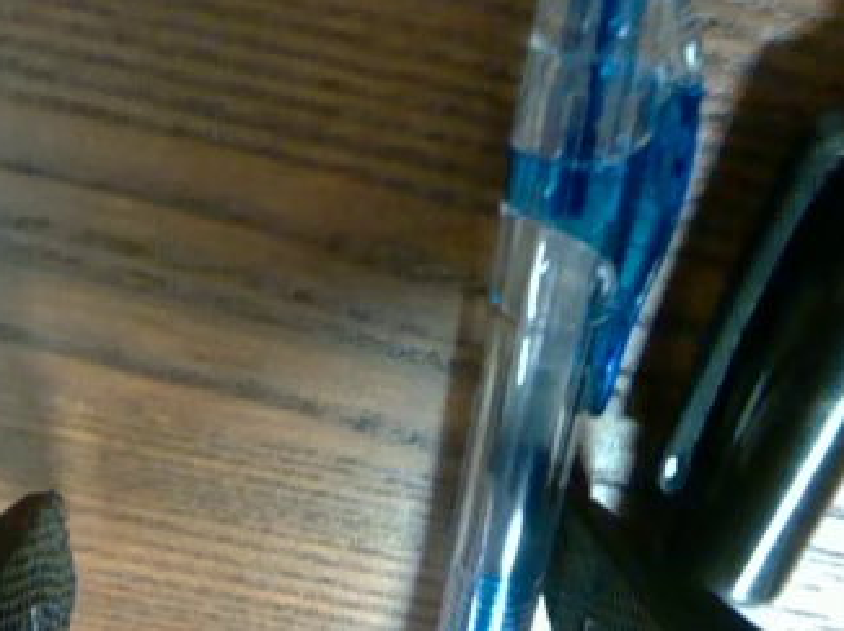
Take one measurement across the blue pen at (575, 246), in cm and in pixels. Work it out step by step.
True size: about 1.4 cm
Edge pixels: (501, 233), (659, 262)
Size in the image = sqrt((659 - 501)^2 + (262 - 233)^2) = 161 px
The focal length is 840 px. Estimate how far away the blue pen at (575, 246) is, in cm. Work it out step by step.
Depth = focal length * true size / size in the image = 840 * 1.4 / 161 = 7.3 cm
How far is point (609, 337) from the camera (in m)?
0.080
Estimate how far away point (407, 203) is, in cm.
8.2
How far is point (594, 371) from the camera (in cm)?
8.1
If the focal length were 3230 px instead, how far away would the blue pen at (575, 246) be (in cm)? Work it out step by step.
Depth = focal length * true size / size in the image = 3230 * 1.4 / 161 = 28.1 cm
